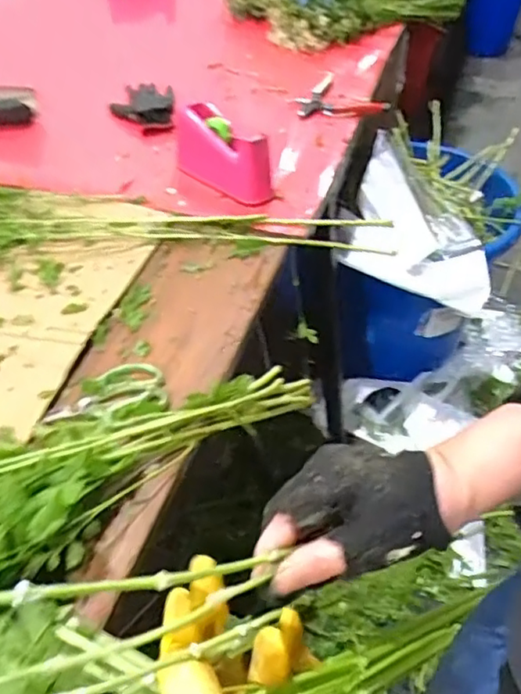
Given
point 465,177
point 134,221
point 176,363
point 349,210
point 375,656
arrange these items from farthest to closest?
point 465,177 → point 349,210 → point 134,221 → point 176,363 → point 375,656

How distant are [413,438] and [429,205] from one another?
0.58m

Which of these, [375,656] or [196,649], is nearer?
[196,649]

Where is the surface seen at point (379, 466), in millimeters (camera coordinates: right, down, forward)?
(70, 70, 354)

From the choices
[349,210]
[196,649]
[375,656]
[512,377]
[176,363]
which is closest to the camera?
[196,649]

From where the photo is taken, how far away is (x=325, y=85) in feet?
4.24

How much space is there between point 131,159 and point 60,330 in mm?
470

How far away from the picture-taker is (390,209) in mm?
1304

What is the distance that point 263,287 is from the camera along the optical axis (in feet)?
2.86

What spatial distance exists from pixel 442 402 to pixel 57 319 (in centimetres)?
108.4

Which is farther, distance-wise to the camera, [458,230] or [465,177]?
[465,177]

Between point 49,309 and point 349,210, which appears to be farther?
point 349,210

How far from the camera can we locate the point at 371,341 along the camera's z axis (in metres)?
1.64

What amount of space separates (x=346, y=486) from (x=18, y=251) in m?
0.74

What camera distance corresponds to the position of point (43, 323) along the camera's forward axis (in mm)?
814

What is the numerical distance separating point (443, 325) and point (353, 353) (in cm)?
25.9

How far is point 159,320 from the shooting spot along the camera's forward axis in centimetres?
83.3

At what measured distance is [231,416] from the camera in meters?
0.71

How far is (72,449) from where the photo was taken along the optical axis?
60.2 cm

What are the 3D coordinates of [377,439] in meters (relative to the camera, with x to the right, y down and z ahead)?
(0.298, 0.237, 1.551)

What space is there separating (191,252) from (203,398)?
0.31 meters

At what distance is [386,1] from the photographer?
156.6cm

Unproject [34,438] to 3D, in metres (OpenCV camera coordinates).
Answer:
(-0.257, 0.103, 0.683)
